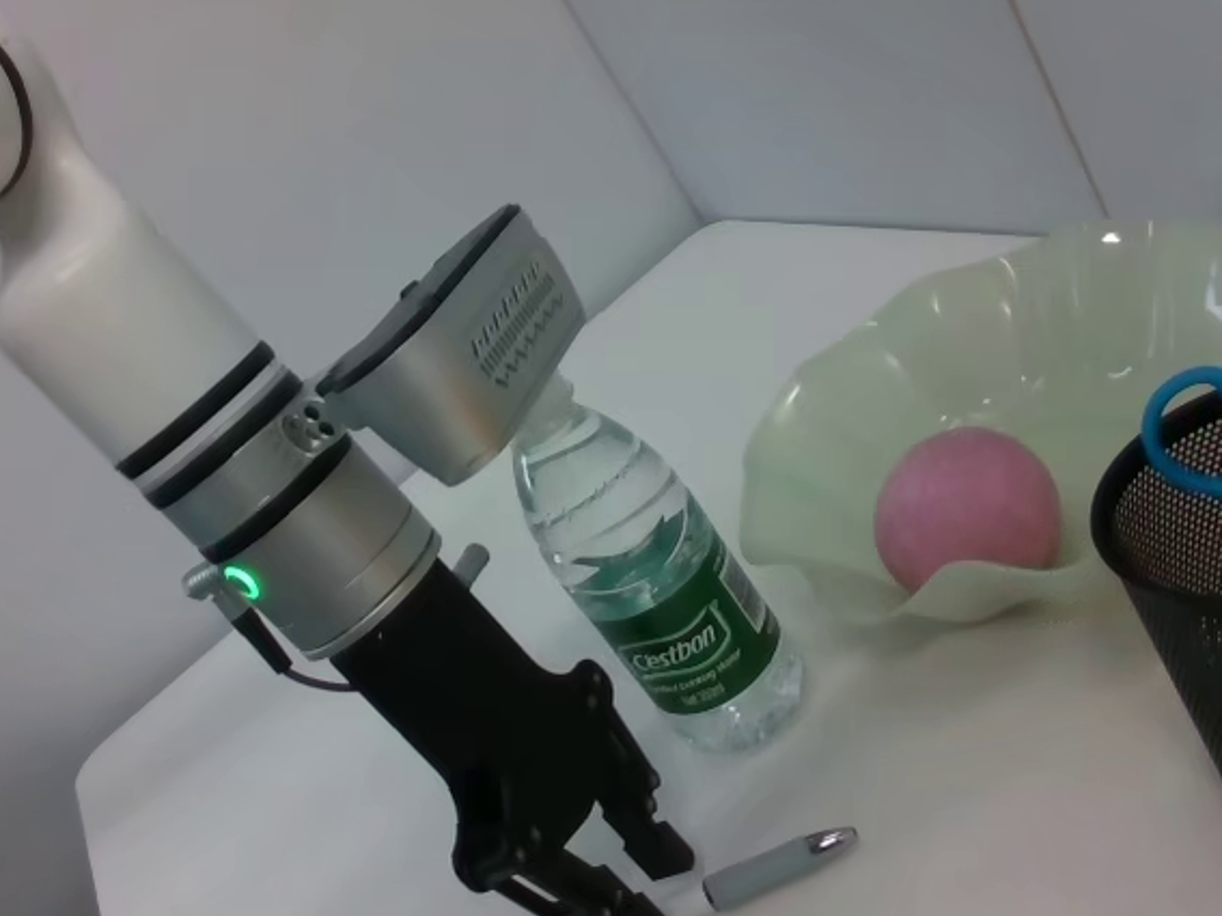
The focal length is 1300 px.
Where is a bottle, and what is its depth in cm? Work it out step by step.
Pixel: (626, 537)
Opposite edges: (588, 615), (708, 520)
Size in the image = √((708 - 588)² + (615 - 520)²) = 153 px
True size ≈ 5.6 cm
Distance from the camera = focal length × true size / size in the image = 1300 × 5.6 / 153 = 47.6 cm
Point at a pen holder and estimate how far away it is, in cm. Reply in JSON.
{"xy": [1158, 501], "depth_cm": 35.4}
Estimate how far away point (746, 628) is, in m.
0.484
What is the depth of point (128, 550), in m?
0.872
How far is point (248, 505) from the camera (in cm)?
38.0
